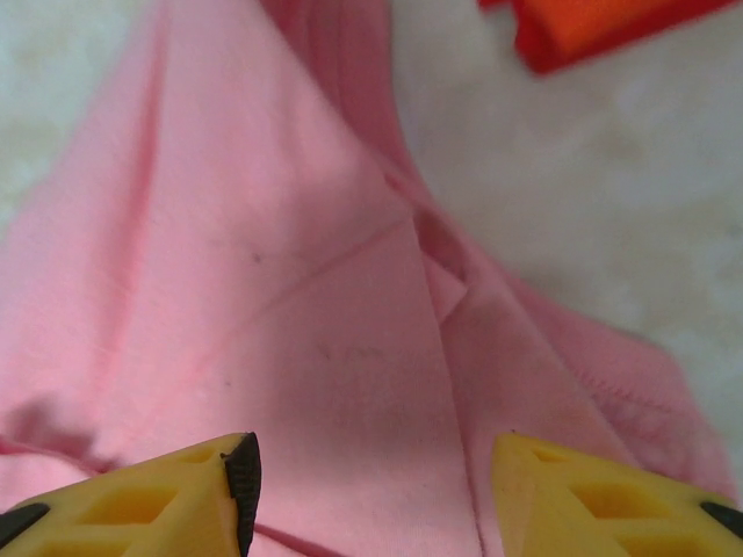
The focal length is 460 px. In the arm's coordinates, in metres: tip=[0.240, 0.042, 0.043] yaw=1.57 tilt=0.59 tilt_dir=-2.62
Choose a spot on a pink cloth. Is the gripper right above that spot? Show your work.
Pink cloth: pixel (230, 298)
Where the gripper would land: (402, 428)
Offset right in the image ≈ -0.048 m
Offset up in the image ≈ 0.033 m
Image right, in the arm's axes = (cos(yaw), sin(yaw)) = (cos(1.57), sin(1.57)) = (0.001, 1.000)
Image up, in the arm's axes = (-sin(yaw), cos(yaw)) = (-1.000, 0.001)
Move = offset right × image right + offset up × image up = -0.048 × (0.001, 1.000) + 0.033 × (-1.000, 0.001) = (-0.033, -0.048) m
Target = tip + move = (0.240, 0.042) + (-0.033, -0.048) = (0.207, -0.006) m
Length of the move = √((-0.033)² + (-0.048)²) = 0.058 m
Lined up (within 0.02 m)? 0.058 ≥ 0.02, so no
